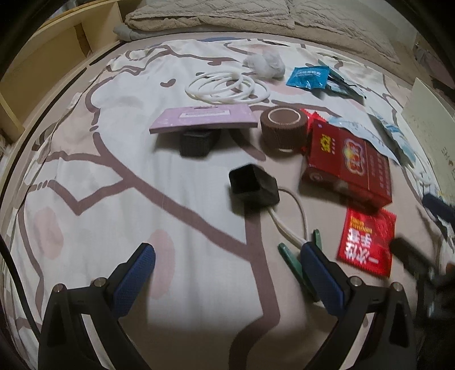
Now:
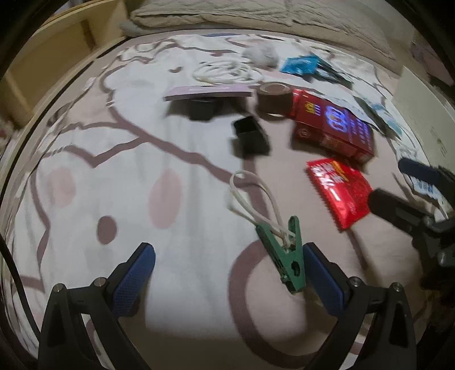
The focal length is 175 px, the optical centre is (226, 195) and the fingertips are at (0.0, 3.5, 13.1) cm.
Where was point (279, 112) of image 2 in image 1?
[288, 148]
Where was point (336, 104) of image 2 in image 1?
[354, 134]
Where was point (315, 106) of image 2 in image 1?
[331, 141]
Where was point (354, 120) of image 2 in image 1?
[374, 155]
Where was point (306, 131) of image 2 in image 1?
[320, 175]
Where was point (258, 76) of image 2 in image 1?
[263, 92]
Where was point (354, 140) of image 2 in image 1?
[372, 185]
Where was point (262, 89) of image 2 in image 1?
[269, 118]
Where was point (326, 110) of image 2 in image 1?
[344, 146]
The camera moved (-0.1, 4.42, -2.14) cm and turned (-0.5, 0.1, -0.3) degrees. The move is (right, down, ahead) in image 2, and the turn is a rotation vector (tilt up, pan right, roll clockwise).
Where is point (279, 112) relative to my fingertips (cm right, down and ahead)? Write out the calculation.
Match in image 1: (288, 148)
Lens distortion: too large to triangulate
Depth: about 16.4 cm
Right of the camera: about 5.6 cm
Down from the camera: about -8.7 cm
From the fingertips = (right, down, depth) - fingertips = (5.6, -8.7, 16.4) - (0.0, 3.5, 13.1) = (5.6, -12.2, 3.3) cm
Between the fingers? no
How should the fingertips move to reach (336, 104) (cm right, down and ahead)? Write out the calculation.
Match in image 1: (354, 134)
Lens distortion: too large to triangulate
Depth: about 14.4 cm
Right of the camera: about 12.0 cm
Down from the camera: about -10.0 cm
From the fingertips = (right, down, depth) - fingertips = (12.0, -10.0, 14.4) - (0.0, 3.5, 13.1) = (12.0, -13.5, 1.3) cm
Between the fingers? no
